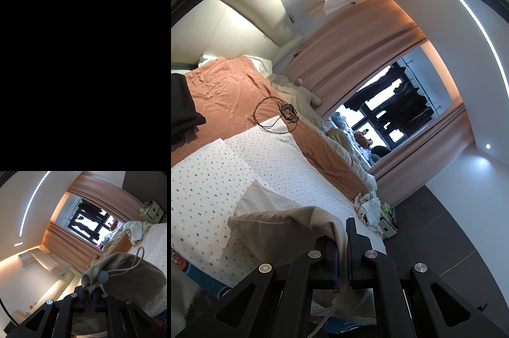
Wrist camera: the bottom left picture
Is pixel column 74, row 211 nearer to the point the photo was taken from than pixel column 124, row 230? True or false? False.
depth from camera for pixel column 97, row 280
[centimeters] 9
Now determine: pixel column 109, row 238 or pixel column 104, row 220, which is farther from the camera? pixel column 104, row 220
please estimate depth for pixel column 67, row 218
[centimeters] 249
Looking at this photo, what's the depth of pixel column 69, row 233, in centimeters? 200
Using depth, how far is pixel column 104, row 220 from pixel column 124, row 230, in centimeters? 163
